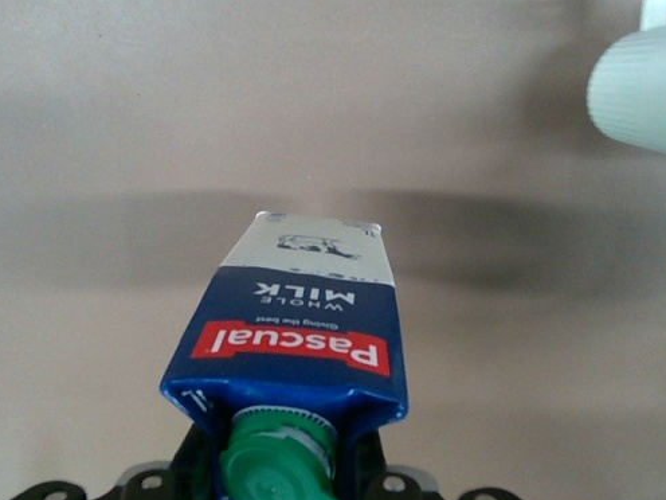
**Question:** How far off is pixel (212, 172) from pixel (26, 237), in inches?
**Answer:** ~7.5in.

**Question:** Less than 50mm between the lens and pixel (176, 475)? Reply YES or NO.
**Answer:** NO.

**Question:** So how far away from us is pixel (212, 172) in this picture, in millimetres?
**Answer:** ~445mm.

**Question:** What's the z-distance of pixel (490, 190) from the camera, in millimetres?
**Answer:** ~444mm.

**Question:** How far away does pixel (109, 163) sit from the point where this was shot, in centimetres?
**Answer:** ~44.5cm.

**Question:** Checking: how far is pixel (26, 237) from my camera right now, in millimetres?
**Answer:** ~472mm.

